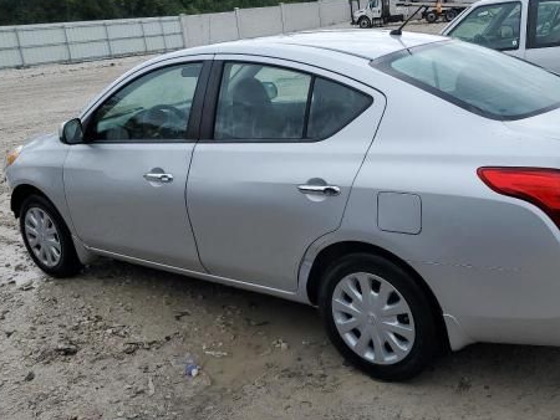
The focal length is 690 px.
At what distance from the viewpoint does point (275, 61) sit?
3.68 metres

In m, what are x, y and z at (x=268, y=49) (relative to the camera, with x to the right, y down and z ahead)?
(-0.06, -0.88, 3.77)

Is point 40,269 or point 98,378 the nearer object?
point 98,378

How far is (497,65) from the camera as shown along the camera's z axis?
3791mm

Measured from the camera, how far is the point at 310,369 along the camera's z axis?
3.64 m

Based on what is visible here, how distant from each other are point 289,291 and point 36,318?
196 cm

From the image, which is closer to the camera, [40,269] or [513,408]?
[513,408]

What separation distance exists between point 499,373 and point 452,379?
241mm

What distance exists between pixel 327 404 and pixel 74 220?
2.39 metres

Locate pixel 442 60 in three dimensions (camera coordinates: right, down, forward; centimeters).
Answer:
(88, -81, 367)

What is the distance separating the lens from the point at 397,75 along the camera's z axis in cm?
331

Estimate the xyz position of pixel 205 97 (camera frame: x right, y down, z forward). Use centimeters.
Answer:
(-42, -64, 394)

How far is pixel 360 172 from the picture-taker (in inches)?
124

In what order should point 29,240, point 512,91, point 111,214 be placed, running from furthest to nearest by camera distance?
point 29,240, point 111,214, point 512,91

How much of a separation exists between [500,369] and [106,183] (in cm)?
261

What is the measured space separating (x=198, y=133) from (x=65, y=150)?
130 cm

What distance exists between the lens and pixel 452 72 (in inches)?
138

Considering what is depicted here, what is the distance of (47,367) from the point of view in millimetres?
4034

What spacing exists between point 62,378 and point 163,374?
1.89 ft

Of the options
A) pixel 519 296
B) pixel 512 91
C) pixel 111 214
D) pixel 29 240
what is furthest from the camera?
pixel 29 240

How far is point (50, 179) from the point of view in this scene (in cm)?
485

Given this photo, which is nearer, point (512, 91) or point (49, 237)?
point (512, 91)

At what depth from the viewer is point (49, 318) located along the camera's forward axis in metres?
4.66
